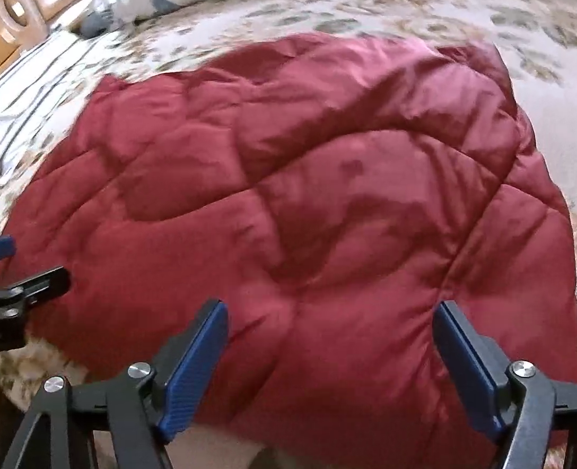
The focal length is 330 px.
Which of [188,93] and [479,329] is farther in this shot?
[188,93]

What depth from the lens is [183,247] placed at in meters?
0.159

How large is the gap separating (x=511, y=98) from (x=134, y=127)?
30.0 centimetres

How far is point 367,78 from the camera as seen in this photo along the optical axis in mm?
183

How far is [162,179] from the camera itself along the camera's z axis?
18.8cm

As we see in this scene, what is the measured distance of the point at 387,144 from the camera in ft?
0.537

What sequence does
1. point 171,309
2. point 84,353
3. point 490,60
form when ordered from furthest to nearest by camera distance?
point 490,60 → point 84,353 → point 171,309

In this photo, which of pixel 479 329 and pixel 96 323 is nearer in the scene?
pixel 479 329

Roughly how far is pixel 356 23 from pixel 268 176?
1.440 ft

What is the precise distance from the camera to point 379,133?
0.168m

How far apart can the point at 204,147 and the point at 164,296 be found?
93mm

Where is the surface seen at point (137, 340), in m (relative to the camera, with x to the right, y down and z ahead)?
(-0.077, 0.053, 0.147)

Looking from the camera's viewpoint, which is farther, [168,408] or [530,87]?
[530,87]

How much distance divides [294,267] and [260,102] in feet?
0.389

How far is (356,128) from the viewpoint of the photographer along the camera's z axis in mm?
172

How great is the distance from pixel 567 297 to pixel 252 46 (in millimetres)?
291

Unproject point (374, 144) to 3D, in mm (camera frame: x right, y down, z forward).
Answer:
(45, -48, 165)

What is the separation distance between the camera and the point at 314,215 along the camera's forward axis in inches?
6.03

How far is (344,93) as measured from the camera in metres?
0.180

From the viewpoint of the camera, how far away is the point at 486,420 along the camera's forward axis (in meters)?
0.059

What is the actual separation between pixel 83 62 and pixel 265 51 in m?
0.904

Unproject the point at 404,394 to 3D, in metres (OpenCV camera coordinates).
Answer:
(0.043, 0.063, 0.110)

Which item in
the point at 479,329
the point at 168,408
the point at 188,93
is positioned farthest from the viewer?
the point at 188,93
